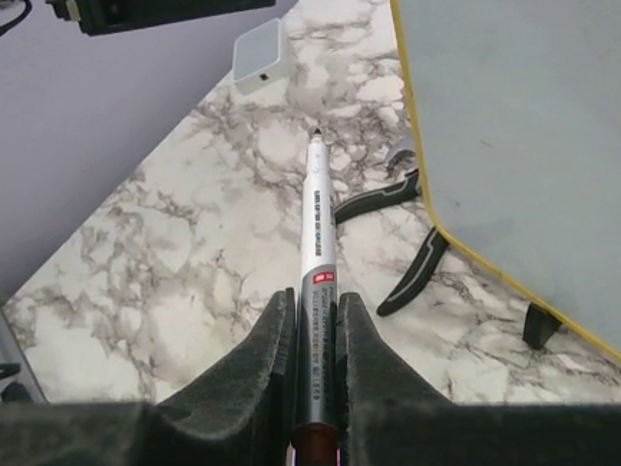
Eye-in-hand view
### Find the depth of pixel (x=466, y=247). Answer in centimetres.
Its depth is about 39.9 centimetres.

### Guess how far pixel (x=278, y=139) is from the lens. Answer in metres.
Looks like 0.623 metres.

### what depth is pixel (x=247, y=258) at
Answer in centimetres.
53.8 centimetres, roughly.

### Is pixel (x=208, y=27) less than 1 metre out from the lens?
Yes

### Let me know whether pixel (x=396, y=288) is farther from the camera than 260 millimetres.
Yes

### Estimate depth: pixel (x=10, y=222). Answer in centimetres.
Maybe 72.0 centimetres.

